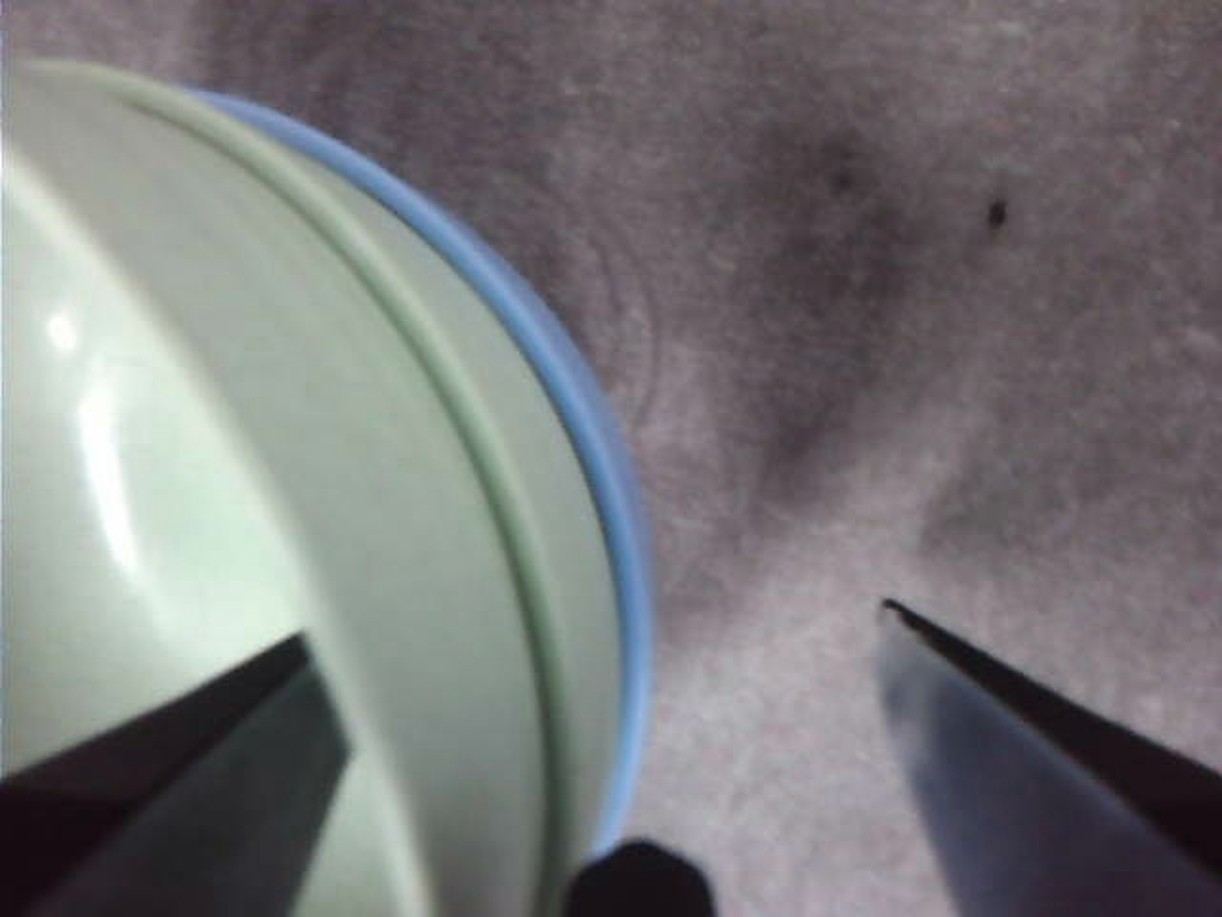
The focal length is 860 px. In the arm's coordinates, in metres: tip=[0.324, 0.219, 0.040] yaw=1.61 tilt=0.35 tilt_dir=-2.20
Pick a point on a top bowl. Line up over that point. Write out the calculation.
Top bowl: pixel (193, 476)
Spot straight below the gripper: (625, 622)
Gap right in the picture ~ -0.084 m
Gap up in the picture ~ 0.016 m
Picture right, in the arm's axes = (cos(yaw), sin(yaw)) = (cos(1.61), sin(1.61)) = (-0.039, 0.999)
Picture up, in the arm's axes = (-sin(yaw), cos(yaw)) = (-0.999, -0.039)
Move = gap right * picture right + gap up * picture up = -0.084 * (-0.039, 0.999) + 0.016 * (-0.999, -0.039) = (-0.013, -0.085) m
New position = tip + move = (0.324, 0.219) + (-0.013, -0.085) = (0.311, 0.134) m
Length of the move = sqrt((-0.013)**2 + (-0.085)**2) = 0.086 m
Lined up to begin with (within 0.02 m)? 0.086 >= 0.02, so no
